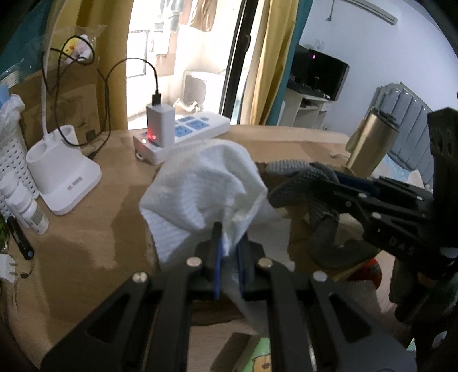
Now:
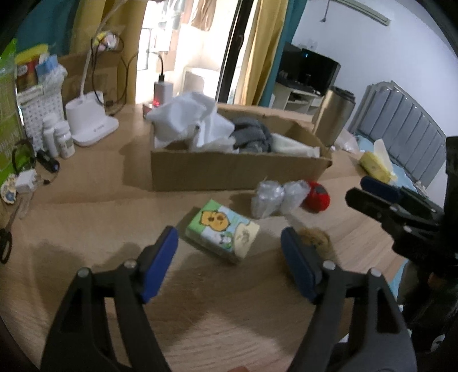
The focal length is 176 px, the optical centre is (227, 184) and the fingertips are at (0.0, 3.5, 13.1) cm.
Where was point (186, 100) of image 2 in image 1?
[206, 165]
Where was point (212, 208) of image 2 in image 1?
[266, 351]
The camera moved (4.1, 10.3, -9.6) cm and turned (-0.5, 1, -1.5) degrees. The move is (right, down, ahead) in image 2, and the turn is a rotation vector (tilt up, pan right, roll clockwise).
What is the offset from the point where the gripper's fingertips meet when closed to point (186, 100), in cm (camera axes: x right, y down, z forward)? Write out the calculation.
In image 1: (206, 165)
Lens distortion: too large to triangulate
Estimated depth: about 20.5 cm
Right of the camera: about -5.4 cm
Down from the camera: about -11.0 cm
From the fingertips = (right, down, depth) - fingertips = (-5.4, -11.0, 20.5) - (0.0, 3.5, 13.1) = (-5.4, -14.5, 7.4) cm
Between the fingers? no
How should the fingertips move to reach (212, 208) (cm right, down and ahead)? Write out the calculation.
In image 1: (266, 351)
Lens distortion: too large to triangulate
Estimated depth: about 18.5 cm
Right of the camera = (x - centre x) * depth / focal length = (212 - 227) * 18.5 / 176 = -1.6 cm
Down from the camera = (y - centre y) * depth / focal length = (208 - 184) * 18.5 / 176 = 2.5 cm
From the fingertips = (right, down, depth) - fingertips = (-1.6, 2.5, 18.5) - (0.0, 3.5, 13.1) = (-1.6, -1.0, 5.4) cm
Between the fingers? no
